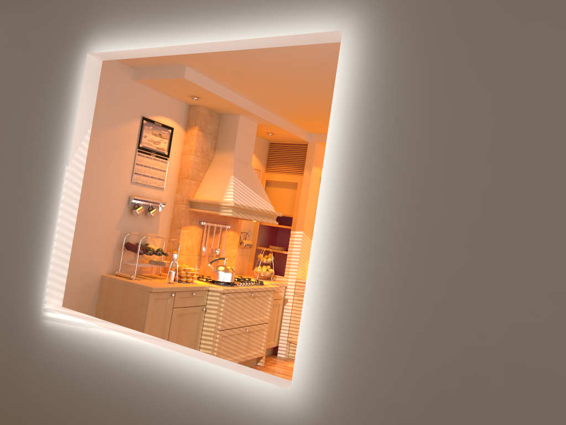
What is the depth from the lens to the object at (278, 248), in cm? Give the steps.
Opposite edges: (269, 246), (287, 249)
Real size across the view ≈ 23.0 cm
Size in the image = √((287 - 269)² + (249 - 246)²) = 18 px
Focal length ≈ 490 px
Depth = focal length · real size / size in the image = 490 · 23.0 / 18 = 626.1 cm
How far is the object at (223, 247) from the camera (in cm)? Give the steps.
Opposite edges: (226, 226), (223, 256)
Real size across the view ≈ 32.6 cm
Size in the image = √((226 - 223)² + (256 - 226)²) = 30 px
Depth = focal length · real size / size in the image = 490 · 32.6 / 30 = 532.5 cm
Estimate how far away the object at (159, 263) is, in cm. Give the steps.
Opposite edges: (148, 262), (169, 264)
Real size across the view ≈ 19.2 cm
Size in the image = √((169 - 148)² + (264 - 262)²) = 21 px
Depth = focal length · real size / size in the image = 490 · 19.2 / 21 = 448.0 cm
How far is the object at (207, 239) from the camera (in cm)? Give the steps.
Opposite edges: (209, 224), (204, 255)
Real size across the view ≈ 32.4 cm
Size in the image = √((209 - 204)² + (255 - 224)²) = 31 px
Depth = focal length · real size / size in the image = 490 · 32.4 / 31 = 512.1 cm
